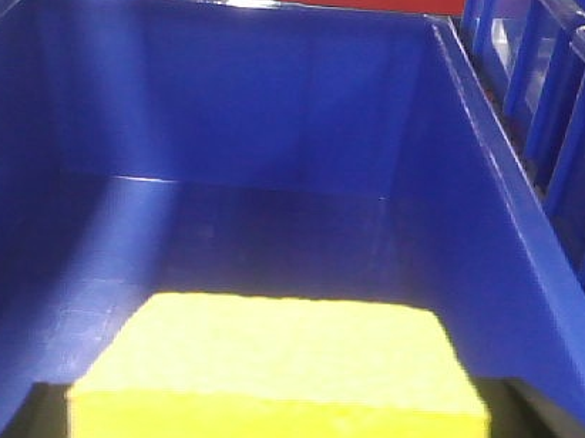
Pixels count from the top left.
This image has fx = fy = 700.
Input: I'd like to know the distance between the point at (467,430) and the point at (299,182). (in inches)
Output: Approx. 22.9 inches
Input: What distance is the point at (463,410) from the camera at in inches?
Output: Approx. 3.0 inches
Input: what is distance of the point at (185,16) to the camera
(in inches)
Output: Approx. 23.0 inches
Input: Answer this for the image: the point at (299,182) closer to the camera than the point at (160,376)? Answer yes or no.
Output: No
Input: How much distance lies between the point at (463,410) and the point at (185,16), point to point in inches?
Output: Approx. 21.7 inches
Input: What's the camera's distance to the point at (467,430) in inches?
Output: Approx. 3.0 inches
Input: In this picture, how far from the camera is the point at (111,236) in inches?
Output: Approx. 22.7 inches
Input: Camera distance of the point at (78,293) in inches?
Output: Approx. 20.2 inches
